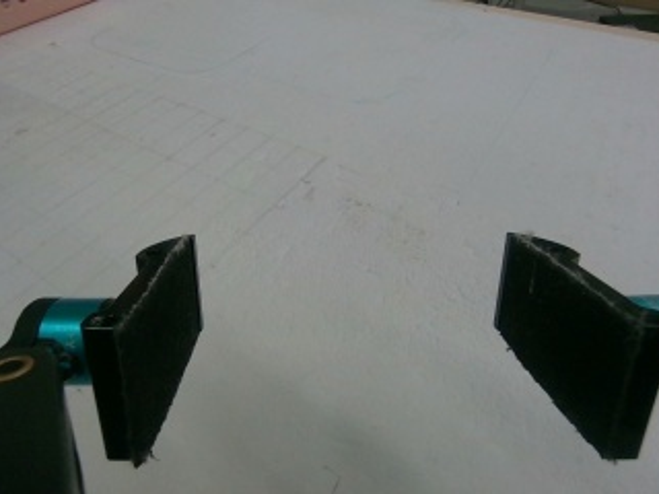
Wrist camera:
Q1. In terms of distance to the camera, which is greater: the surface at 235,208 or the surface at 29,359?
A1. surface at 235,208

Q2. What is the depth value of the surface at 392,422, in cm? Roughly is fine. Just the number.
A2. 15

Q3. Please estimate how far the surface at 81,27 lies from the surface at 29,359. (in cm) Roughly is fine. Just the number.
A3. 44

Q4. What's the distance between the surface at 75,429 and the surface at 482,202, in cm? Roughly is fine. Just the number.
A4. 20

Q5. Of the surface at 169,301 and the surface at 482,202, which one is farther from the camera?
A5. surface at 482,202

